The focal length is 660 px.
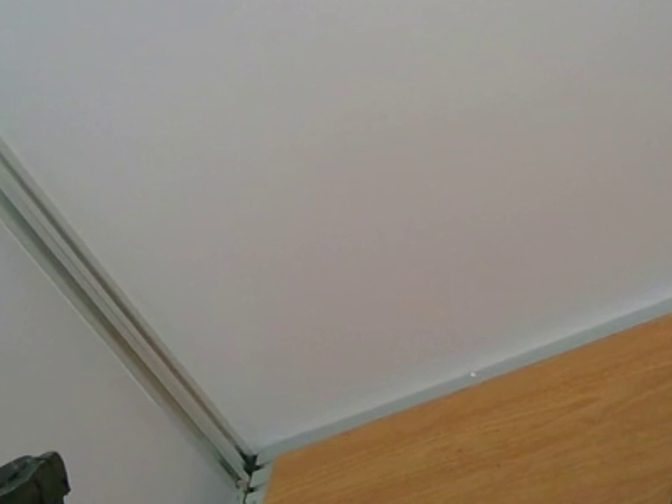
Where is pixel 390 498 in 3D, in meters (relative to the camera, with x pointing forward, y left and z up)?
(0.521, -0.044, -0.197)

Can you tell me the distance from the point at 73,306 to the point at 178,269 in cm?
9.5

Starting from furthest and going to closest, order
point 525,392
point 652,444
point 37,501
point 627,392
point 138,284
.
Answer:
point 138,284 → point 525,392 → point 627,392 → point 652,444 → point 37,501

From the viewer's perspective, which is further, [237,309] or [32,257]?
[237,309]

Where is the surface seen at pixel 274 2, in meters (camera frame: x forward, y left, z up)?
(0.475, 0.043, 0.178)

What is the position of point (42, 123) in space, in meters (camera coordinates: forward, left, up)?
(0.539, 0.235, 0.103)

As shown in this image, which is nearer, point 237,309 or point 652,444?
point 652,444

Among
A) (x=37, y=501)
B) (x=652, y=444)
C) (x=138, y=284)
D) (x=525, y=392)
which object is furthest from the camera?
(x=138, y=284)

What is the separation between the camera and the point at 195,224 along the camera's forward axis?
1.872 feet

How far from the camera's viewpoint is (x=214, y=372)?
65.0 centimetres

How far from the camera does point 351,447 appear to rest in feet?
1.968

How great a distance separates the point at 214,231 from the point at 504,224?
0.247 meters

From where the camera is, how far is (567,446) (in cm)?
47.2

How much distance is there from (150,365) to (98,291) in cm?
8.5

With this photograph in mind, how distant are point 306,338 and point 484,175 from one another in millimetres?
226

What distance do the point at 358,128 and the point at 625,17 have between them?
0.678 feet

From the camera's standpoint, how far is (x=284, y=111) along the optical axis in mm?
514

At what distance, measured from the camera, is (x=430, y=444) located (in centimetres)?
54.9

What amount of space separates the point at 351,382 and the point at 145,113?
1.016 ft

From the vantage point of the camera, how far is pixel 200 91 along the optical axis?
513 mm

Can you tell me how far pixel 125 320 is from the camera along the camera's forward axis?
60.6 centimetres

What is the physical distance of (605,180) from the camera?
513mm

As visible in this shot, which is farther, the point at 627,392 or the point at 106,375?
the point at 106,375
